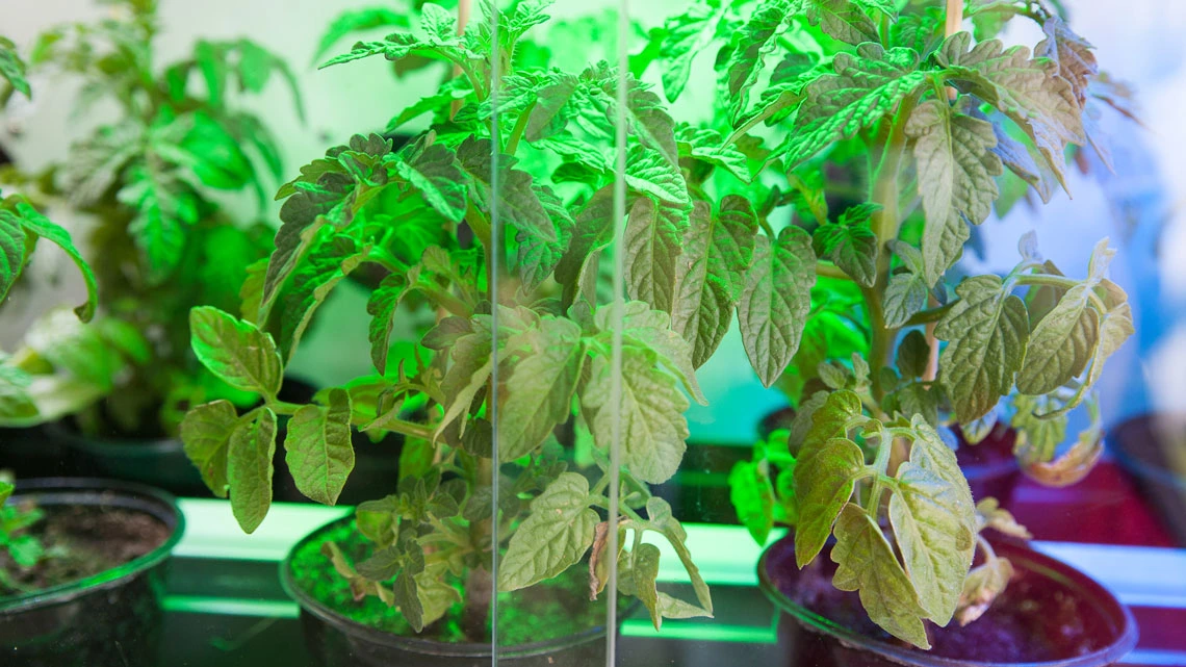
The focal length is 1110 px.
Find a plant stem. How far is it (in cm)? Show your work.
Position in the image: (885, 236)
Edges: (873, 395), (904, 99)
Size in pixels = √((904 − 873)² + (395 − 99)²) = 298 px
True size ≈ 12.2 cm
Distance from the camera = focal length × true size ÷ size in pixels = 1110 × 12.2 ÷ 298 = 45.4 cm
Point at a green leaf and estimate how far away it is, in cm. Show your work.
Position in the image: (951, 176)
Edges: (937, 280), (947, 102)
Size in pixels = √((947 − 937)² + (280 − 102)²) = 178 px
True size ≈ 6.3 cm
Distance from the camera = focal length × true size ÷ size in pixels = 1110 × 6.3 ÷ 178 = 39.3 cm
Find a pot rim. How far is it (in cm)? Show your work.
Position in the image: (415, 642)
Edges: (280, 583), (602, 638)
Size in pixels = √((602 − 280)² + (638 − 583)²) = 327 px
True size ≈ 12.8 cm
Distance from the camera = focal length × true size ÷ size in pixels = 1110 × 12.8 ÷ 327 = 43.4 cm
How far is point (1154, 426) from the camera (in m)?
0.528
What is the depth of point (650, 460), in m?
0.359
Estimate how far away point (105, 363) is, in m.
0.644
